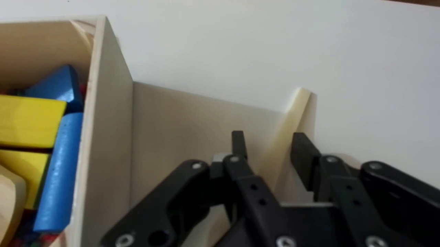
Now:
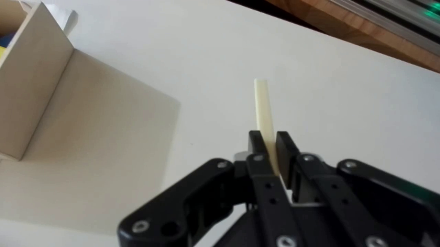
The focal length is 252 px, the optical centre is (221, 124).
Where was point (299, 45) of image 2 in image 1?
[395, 20]
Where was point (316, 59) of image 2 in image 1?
[422, 31]
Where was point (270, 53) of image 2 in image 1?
[371, 36]
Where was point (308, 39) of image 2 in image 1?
[400, 11]
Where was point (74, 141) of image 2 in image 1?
hidden
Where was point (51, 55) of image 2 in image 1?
[120, 96]
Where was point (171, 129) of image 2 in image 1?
hidden
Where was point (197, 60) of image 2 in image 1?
[295, 62]
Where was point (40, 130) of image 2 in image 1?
hidden
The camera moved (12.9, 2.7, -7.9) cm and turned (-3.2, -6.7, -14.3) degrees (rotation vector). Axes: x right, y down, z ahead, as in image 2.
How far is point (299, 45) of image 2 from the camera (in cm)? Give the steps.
Match in image 1: (395, 20)
Lens distortion: small
With the camera's turn undone = (395, 20) rotated by (3.2, 6.7, 14.3) degrees = (473, 48)
Parallax in x = 473 - 299 = 174 px
Pixels from centre = 473 - 221 = 252 px
Depth = (focal length * move right - pixels from centre * move ahead) / parallax = (252 * 12.9 - 252 * (-7.9)) / 174 = (3250.8 - (-1990.8)) / 174 = 5241.6 / 174 = 30.1 cm
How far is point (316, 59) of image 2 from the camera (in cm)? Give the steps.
Match in image 1: (422, 31)
Lens distortion: small
With the camera's turn undone = (422, 31) rotated by (3.2, 6.7, 14.3) degrees = (502, 67)
Parallax in x = 502 - 316 = 186 px
Pixels from centre = 502 - 221 = 281 px
Depth = (focal length * move right - pixels from centre * move ahead) / parallax = (252 * 12.9 - 281 * (-7.9)) / 186 = (3250.8 - (-2219.9)) / 186 = 5470.7 / 186 = 29.4 cm
